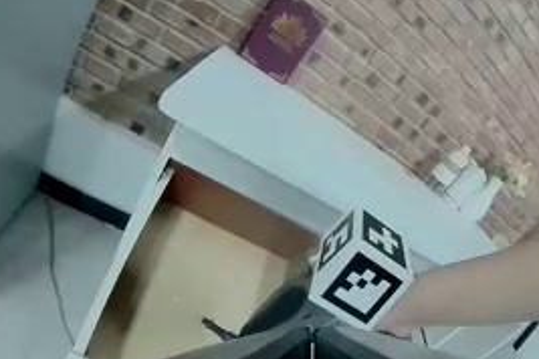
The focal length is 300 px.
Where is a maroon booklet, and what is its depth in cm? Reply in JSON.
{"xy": [287, 29], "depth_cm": 76.4}
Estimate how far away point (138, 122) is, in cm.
86.3
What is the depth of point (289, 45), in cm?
78.7
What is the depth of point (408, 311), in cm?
27.1
